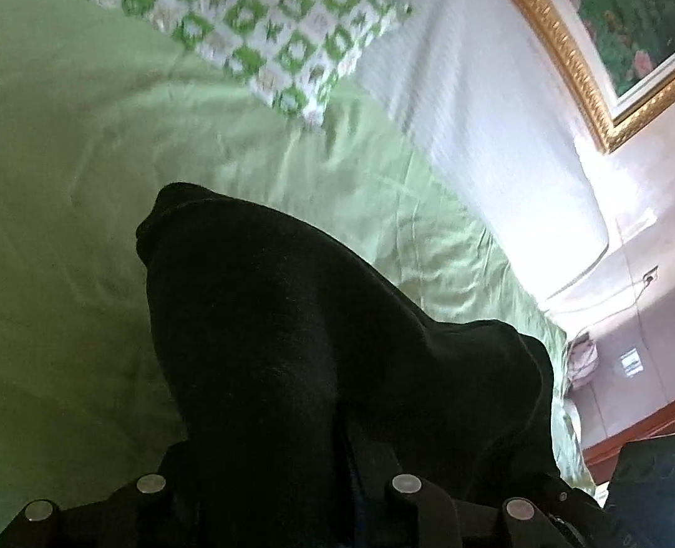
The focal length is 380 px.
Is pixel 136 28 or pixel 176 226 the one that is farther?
pixel 136 28

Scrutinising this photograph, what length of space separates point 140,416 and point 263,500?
93 mm

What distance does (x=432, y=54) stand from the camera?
48.5 centimetres

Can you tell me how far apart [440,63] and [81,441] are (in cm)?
59.4

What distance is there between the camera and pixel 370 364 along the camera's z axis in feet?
0.448

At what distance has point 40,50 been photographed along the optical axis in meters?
0.195

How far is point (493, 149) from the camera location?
24.30 inches

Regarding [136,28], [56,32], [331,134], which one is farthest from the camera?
[331,134]

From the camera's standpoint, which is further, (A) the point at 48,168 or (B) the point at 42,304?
(A) the point at 48,168

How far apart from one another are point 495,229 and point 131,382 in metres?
0.733

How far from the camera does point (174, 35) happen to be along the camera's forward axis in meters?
0.334

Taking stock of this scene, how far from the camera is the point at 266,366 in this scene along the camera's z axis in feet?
0.338

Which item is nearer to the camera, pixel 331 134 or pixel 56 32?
pixel 56 32

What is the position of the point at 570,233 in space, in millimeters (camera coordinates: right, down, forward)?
(569, -109, 808)

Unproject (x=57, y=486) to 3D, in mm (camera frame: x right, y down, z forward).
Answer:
(-103, 79, 99)

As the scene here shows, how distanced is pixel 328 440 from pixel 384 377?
43 mm

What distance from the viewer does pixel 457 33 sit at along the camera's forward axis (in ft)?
1.522

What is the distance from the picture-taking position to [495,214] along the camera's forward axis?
70.9cm

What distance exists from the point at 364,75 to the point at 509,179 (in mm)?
341

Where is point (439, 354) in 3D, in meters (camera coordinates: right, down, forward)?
(0.044, 0.033, 0.158)

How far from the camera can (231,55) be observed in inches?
14.38

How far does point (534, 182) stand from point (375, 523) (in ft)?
2.525

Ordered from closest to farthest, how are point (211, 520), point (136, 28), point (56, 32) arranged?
point (211, 520)
point (56, 32)
point (136, 28)
